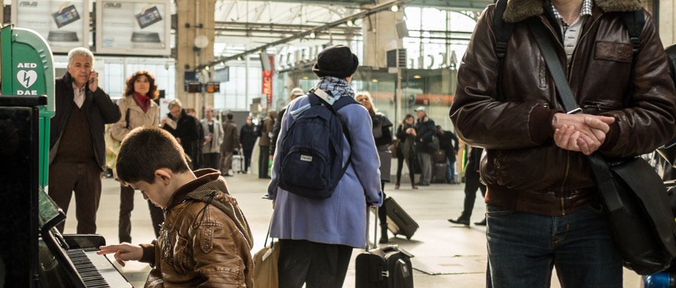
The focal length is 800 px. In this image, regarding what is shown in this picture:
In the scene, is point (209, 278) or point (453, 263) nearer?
point (209, 278)

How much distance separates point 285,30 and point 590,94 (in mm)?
32433

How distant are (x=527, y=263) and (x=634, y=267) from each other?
286 mm

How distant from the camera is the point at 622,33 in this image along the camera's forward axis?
7.87 feet

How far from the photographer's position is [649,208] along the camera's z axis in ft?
7.37

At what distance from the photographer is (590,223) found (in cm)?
234

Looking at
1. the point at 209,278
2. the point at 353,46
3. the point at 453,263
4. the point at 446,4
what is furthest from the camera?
the point at 353,46

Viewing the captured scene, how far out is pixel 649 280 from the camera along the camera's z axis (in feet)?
9.80

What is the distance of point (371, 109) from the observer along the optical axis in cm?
800

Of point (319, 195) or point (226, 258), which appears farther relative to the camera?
point (319, 195)

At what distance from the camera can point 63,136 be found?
572 cm

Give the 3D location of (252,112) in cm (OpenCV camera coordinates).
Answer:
(-318, -117, 2918)

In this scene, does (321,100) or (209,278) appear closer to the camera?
(209,278)

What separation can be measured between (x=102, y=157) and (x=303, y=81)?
15.4 meters

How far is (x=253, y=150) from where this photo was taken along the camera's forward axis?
68.0ft

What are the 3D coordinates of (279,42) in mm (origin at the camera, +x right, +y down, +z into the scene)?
(-2063, -3515, 27643)

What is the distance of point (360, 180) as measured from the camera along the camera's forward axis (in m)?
4.46

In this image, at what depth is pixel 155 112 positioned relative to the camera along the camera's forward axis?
294 inches

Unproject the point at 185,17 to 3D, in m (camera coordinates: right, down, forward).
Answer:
(-4.62, -3.85, 23.87)

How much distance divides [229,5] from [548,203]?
3478 centimetres

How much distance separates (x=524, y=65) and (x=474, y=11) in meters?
26.5

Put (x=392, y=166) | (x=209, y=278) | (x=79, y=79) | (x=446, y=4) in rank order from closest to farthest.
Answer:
(x=209, y=278)
(x=79, y=79)
(x=392, y=166)
(x=446, y=4)

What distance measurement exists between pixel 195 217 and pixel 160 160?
9.1 inches
